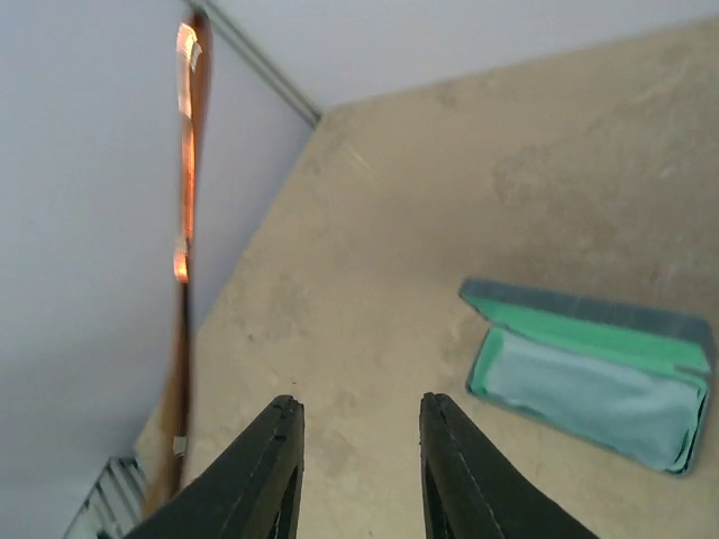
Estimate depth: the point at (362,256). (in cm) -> 58.3 centimeters
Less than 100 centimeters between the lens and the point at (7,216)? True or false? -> true
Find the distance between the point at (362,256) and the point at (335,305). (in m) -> 0.074 meters
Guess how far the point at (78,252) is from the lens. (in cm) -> 66.4 centimeters
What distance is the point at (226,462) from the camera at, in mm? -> 65 millimeters
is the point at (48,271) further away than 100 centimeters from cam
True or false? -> false
